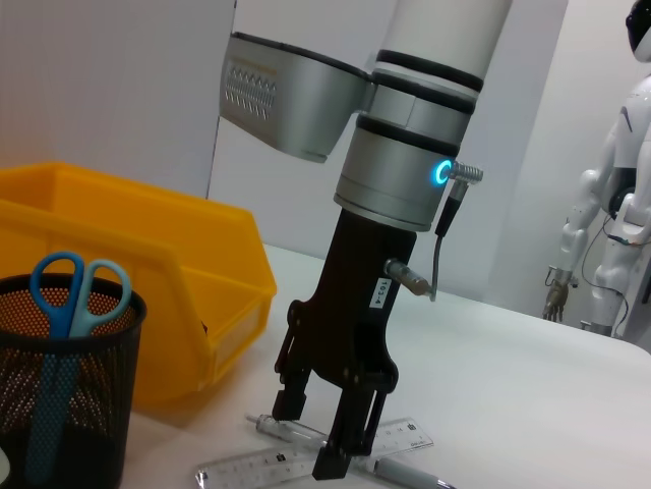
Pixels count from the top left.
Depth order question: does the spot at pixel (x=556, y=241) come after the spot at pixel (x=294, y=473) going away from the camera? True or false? true
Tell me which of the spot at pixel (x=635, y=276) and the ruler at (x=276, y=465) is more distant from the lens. The spot at pixel (x=635, y=276) is the more distant one.
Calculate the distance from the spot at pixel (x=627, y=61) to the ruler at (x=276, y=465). Roughly 2.153 meters.
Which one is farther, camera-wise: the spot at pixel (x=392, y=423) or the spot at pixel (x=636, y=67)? The spot at pixel (x=636, y=67) lies farther out.
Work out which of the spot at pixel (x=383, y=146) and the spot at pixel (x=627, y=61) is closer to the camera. It looks like the spot at pixel (x=383, y=146) is nearer.
